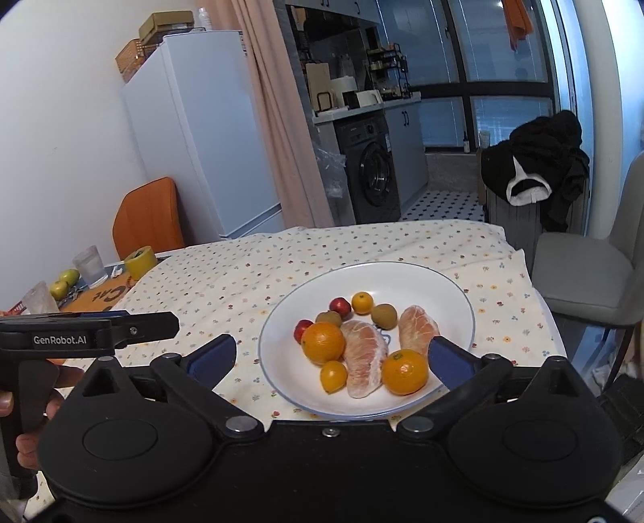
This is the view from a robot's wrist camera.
Swinging the camera left or right would put the white plate at (427, 282) closer to the centre of view. Which is it?
A) right
B) left
A)
Measuring x from the photo's centre, increasing to the left, is the yellow tape roll's horizontal error positive or negative?
A) negative
B) positive
B)
Suppose the image is cut down the middle and the two halves trade places. Would the yellow tape roll then sit in the right-hand half?
A) yes
B) no
A)
